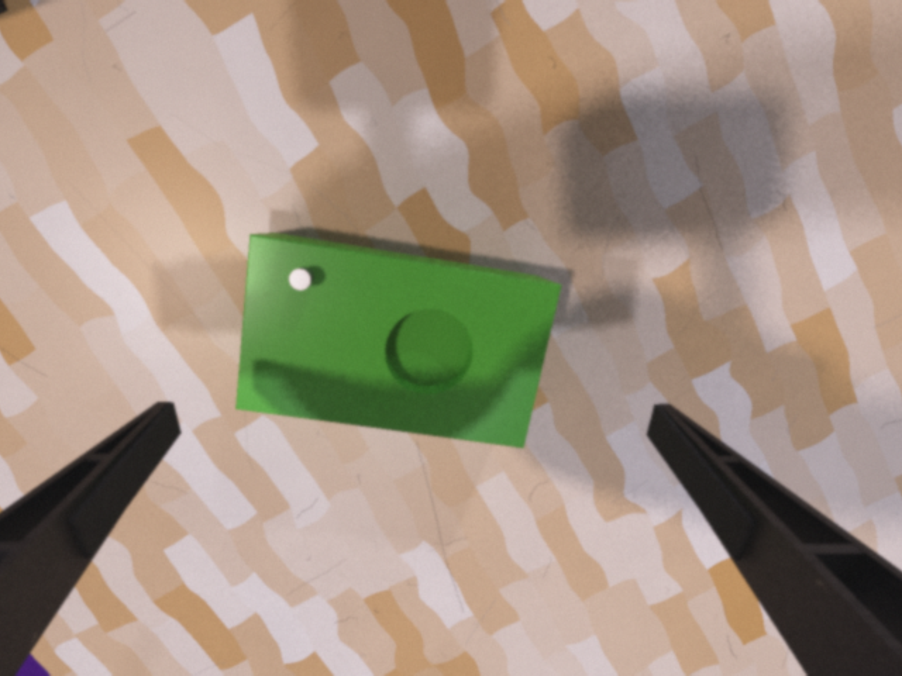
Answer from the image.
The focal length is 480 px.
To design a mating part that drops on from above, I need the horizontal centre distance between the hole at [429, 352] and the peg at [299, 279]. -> around 40 mm
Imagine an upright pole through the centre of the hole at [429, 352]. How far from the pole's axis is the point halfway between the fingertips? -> around 9 mm
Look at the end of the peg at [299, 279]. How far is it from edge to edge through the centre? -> around 5 mm
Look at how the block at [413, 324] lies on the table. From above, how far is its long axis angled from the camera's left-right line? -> around 10°
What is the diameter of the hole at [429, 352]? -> around 25 mm
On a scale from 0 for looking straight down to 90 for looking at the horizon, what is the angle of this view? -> around 15°
